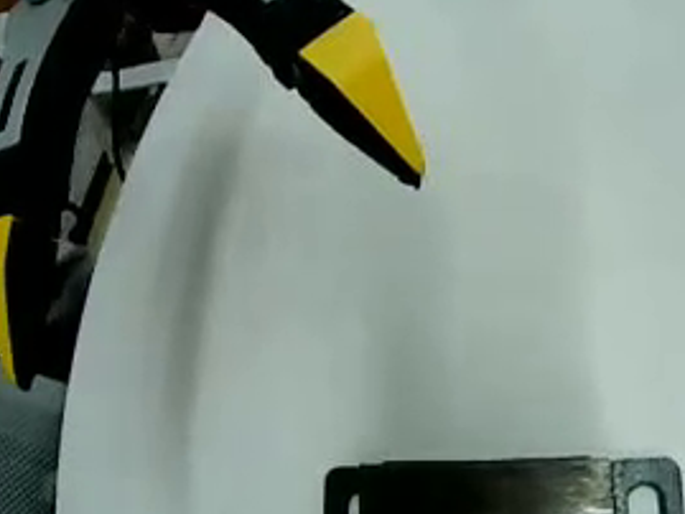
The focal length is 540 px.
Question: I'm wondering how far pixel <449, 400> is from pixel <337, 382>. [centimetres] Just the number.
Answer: 5.0

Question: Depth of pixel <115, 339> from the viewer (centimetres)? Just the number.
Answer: 29.2

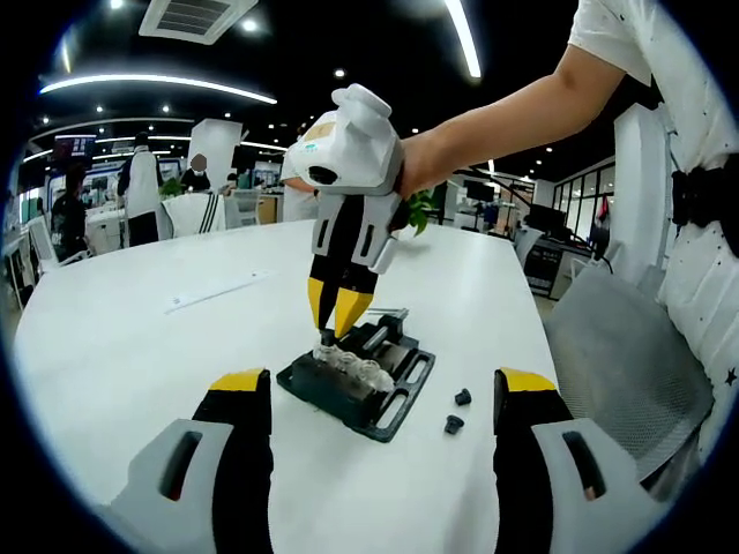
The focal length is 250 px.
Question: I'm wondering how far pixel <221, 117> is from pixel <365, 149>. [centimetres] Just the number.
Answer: 568.8

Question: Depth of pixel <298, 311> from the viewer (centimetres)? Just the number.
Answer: 40.8

